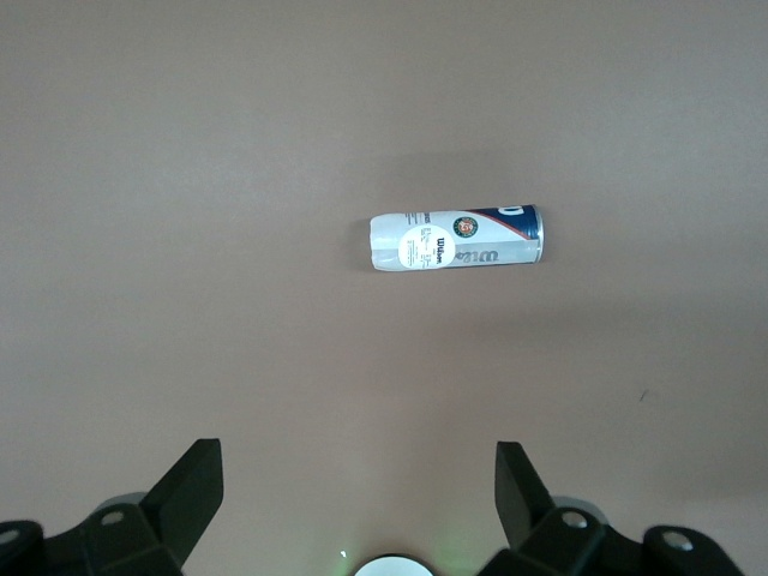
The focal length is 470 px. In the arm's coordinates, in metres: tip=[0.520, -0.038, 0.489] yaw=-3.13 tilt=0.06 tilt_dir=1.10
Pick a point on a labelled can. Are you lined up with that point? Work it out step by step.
Labelled can: pixel (484, 237)
Spot straight below the gripper: (391, 286)
Error right in the picture ≈ 0.116 m
Error up in the picture ≈ 0.070 m
Picture right, in the arm's axes = (cos(yaw), sin(yaw)) = (cos(-3.13), sin(-3.13)) = (-1.000, -0.012)
Picture up, in the arm's axes = (-sin(yaw), cos(yaw)) = (0.012, -1.000)
Move = error right · picture right + error up · picture up = 0.116 · (-1.000, -0.012) + 0.070 · (0.012, -1.000) = (-0.115, -0.071) m
Target = tip + move = (0.520, -0.038) + (-0.115, -0.071) = (0.405, -0.109) m
Distance to move = √((-0.115)² + (-0.071)²) = 0.135 m
Lined up (within 0.02 m)? 0.135 ≥ 0.02, so no
